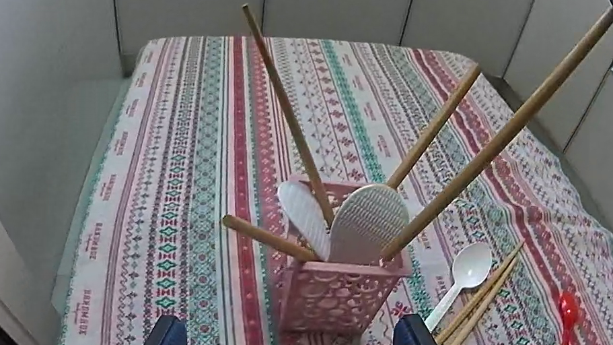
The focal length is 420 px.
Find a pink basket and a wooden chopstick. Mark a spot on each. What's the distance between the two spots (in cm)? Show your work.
Pink basket: pixel (336, 298), depth ≈ 27.8 cm
Wooden chopstick: pixel (317, 180), depth ≈ 27.9 cm
Difference in the image plane ≈ 8.1 cm
Depth difference = 27.9 - 27.8 = 0.1 cm
Total distance = √(difference in the image plane² + depth difference²) = √(8.1² + 0.1²) = 8.1 cm
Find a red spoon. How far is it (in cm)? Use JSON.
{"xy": [568, 304], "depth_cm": 36.1}
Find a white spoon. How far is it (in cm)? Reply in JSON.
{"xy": [471, 268], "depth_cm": 36.8}
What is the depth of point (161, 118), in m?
0.484
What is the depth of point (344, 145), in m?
0.488
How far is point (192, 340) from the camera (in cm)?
30.4
